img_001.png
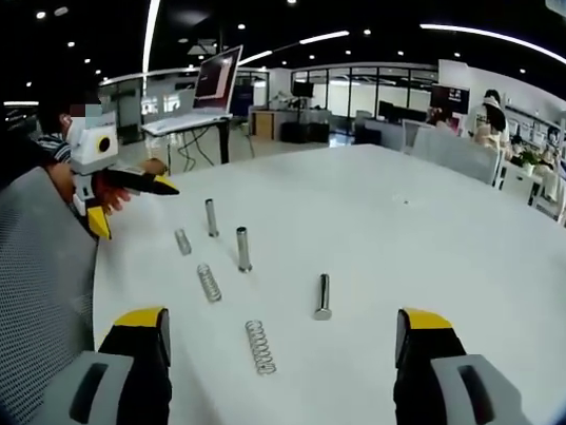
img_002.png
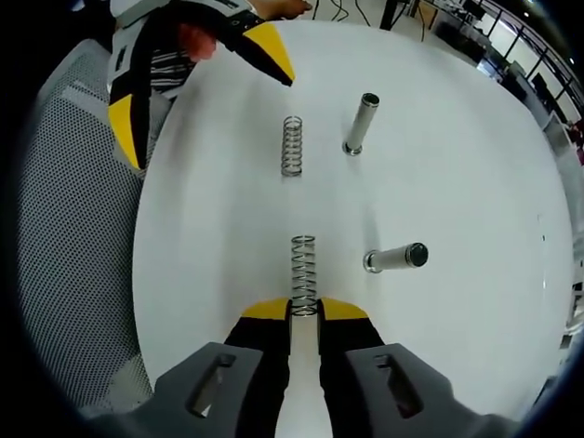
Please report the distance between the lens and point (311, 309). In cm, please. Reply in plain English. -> Close to 11.7 cm.
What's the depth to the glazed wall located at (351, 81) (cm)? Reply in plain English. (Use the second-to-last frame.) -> Close to 462.7 cm.
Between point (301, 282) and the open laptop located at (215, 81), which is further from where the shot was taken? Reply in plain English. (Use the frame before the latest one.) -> I think the open laptop located at (215, 81).
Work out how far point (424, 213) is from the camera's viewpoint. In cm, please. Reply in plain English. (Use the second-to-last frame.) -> Roughly 42.5 cm.
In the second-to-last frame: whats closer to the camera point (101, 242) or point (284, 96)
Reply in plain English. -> It's point (101, 242).
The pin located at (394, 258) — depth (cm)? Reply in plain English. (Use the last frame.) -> I'd estimate 8.7 cm.
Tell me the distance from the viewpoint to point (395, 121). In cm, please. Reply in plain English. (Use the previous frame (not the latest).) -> Point (395, 121) sits about 397.7 cm away.
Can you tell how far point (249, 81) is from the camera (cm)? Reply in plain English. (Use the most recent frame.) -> 18.6 cm from the camera.
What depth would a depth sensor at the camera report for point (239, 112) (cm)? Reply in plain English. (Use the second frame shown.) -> 17.0 cm or so.
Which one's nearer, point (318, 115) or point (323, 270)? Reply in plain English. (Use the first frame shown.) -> Looks like point (323, 270).
